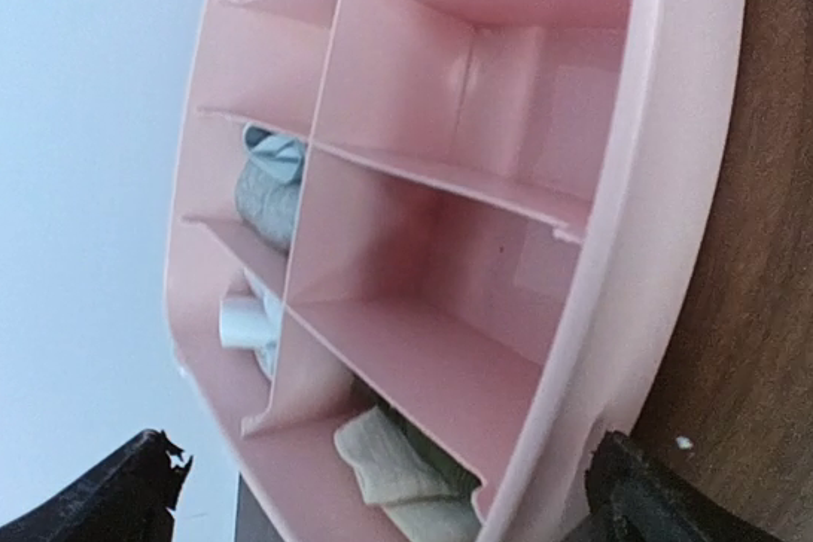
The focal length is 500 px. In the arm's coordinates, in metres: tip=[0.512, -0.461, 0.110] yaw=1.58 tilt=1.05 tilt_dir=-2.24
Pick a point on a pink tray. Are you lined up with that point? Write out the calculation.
Pink tray: at (492, 23)
Going straight down, the gripper lands at: (491, 436)
Error right in the picture: about -0.028 m
Error up in the picture: about 0.134 m
Picture right, in the arm's axes = (cos(yaw), sin(yaw)) = (cos(1.58), sin(1.58)) = (-0.009, 1.000)
Picture up, in the arm's axes = (-sin(yaw), cos(yaw)) = (-1.000, -0.009)
Move = error right * picture right + error up * picture up = -0.028 * (-0.009, 1.000) + 0.134 * (-1.000, -0.009) = (-0.134, -0.029) m
New position = tip + move = (0.512, -0.461) + (-0.134, -0.029) = (0.378, -0.490) m
Distance to move = sqrt((-0.134)^2 + (-0.029)^2) = 0.137 m
Lined up (within 0.02 m)? 0.137 >= 0.02, so no
